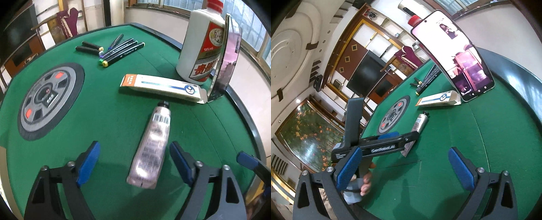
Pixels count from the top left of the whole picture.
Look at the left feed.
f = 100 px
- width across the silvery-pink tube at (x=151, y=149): 0.033 m
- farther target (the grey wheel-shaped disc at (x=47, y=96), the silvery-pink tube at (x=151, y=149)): the grey wheel-shaped disc
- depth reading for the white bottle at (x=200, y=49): 0.122 m
